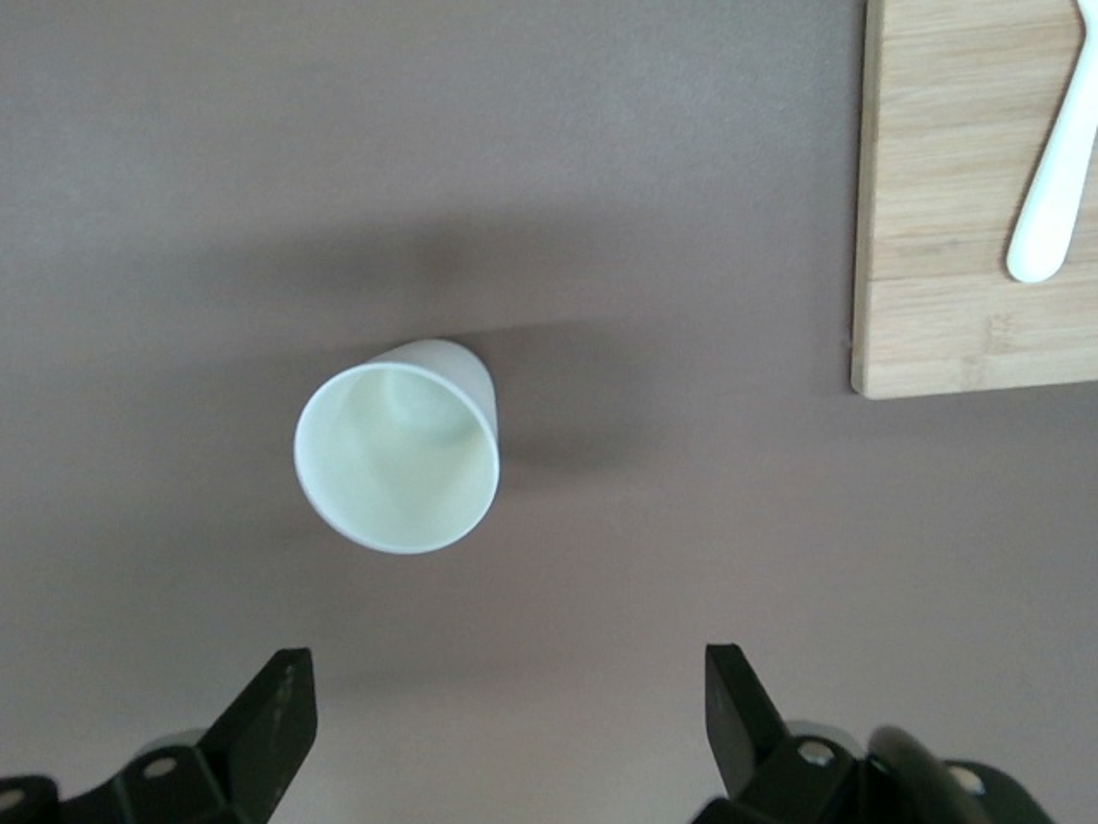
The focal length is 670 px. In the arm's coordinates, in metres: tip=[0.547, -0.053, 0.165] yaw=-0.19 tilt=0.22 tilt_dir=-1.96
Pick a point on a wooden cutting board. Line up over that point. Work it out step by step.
Wooden cutting board: pixel (966, 76)
Going straight down, the gripper lands at: (541, 424)
Gap right in the picture ≈ 0.169 m
Gap up in the picture ≈ 0.150 m
Picture right, in the arm's axes = (cos(yaw), sin(yaw)) = (cos(-0.19), sin(-0.19)) = (0.982, -0.189)
Picture up, in the arm's axes = (-sin(yaw), cos(yaw)) = (0.189, 0.982)
Move = gap right · picture right + gap up · picture up = 0.169 · (0.982, -0.189) + 0.150 · (0.189, 0.982) = (0.194, 0.115) m
Goal = tip + move = (0.547, -0.053) + (0.194, 0.115) = (0.741, 0.062) m
Length of the move = √(0.194² + 0.115²) = 0.226 m
Lined up before the move (within 0.02 m)? 0.226 ≥ 0.02, so no
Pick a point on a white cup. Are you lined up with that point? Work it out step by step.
White cup: pixel (395, 438)
Going straight down, the gripper lands at: (541, 424)
Gap right in the picture ≈ -0.068 m
Gap up in the picture ≈ -0.001 m
Picture right, in the arm's axes = (cos(yaw), sin(yaw)) = (cos(-0.19), sin(-0.19)) = (0.982, -0.189)
Picture up, in the arm's axes = (-sin(yaw), cos(yaw)) = (0.189, 0.982)
Move = gap right · picture right + gap up · picture up = -0.068 · (0.982, -0.189) + (-0.001) · (0.189, 0.982) = (-0.067, 0.012) m
Goal = tip + move = (0.547, -0.053) + (-0.067, 0.012) = (0.480, -0.041) m
Length of the move = √((-0.067)² + 0.012²) = 0.068 m
Lined up (within 0.02 m)? 0.068 ≥ 0.02, so no
